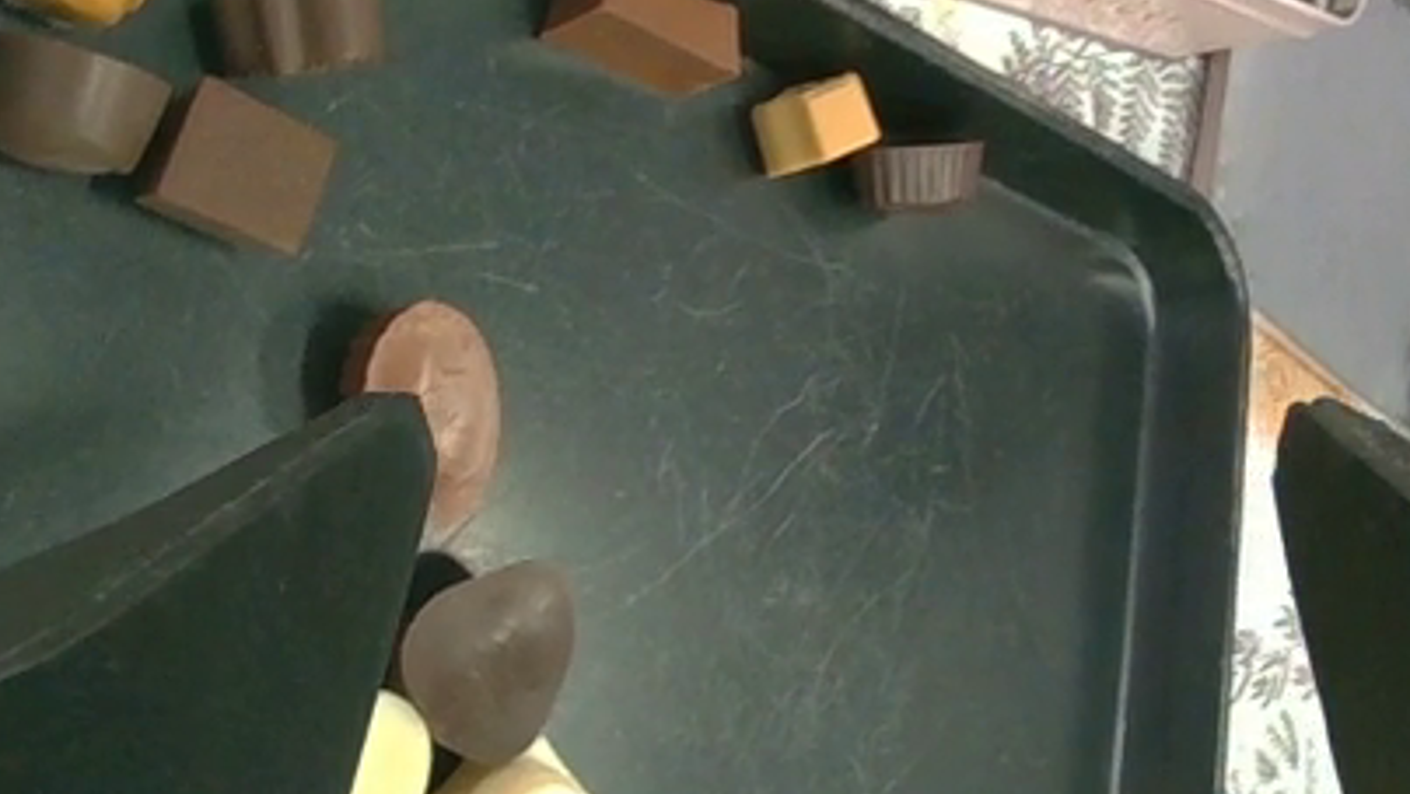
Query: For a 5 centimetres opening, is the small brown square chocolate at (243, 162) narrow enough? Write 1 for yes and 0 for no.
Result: 1
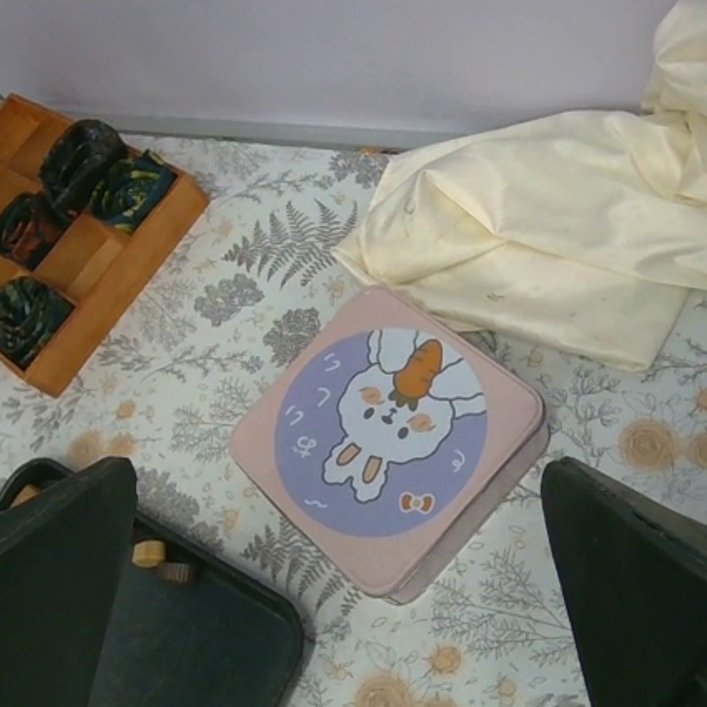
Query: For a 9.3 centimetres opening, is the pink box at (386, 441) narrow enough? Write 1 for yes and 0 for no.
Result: 0
